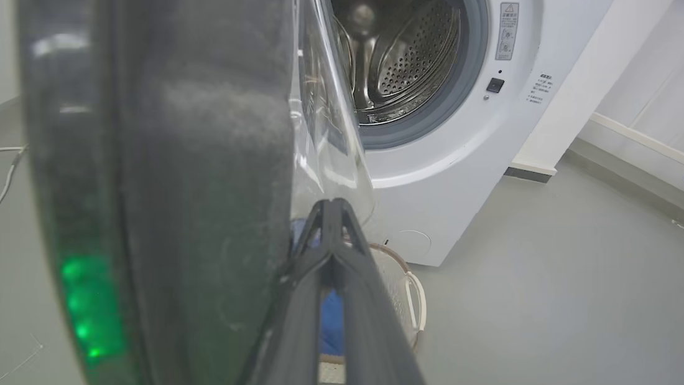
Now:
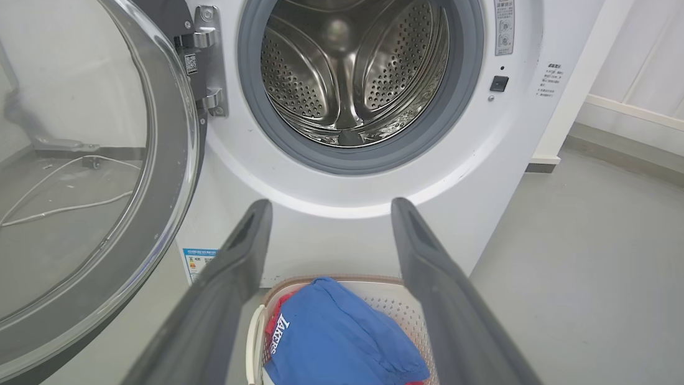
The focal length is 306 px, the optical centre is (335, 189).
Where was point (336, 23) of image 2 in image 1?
[362, 8]
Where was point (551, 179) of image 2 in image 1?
[545, 189]
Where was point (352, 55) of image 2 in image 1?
[372, 40]
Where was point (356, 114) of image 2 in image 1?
[368, 97]
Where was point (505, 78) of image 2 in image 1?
[501, 81]
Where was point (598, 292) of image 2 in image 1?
[562, 294]
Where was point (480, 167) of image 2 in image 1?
[468, 159]
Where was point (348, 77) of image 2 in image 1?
[366, 60]
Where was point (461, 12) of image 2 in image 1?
[469, 16]
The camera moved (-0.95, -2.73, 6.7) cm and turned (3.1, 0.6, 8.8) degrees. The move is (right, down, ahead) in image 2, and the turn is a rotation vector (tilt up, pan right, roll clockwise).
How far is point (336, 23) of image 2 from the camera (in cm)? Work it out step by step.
In image 1: (362, 8)
Lens distortion: small
Without the rotation = (362, 8) rotated by (-3.1, -0.6, -8.8) degrees = (332, 28)
Parallax in y = 28 − 23 = 5 px, too small to triangulate
Depth by eye ≈ 73.7 cm
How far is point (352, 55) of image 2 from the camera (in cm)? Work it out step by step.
In image 1: (372, 40)
Lens distortion: small
Without the rotation = (372, 40) rotated by (-3.1, -0.6, -8.8) degrees = (347, 57)
Parallax in x = 347 − 352 = -5 px, too small to triangulate
Depth by eye ≈ 78.2 cm
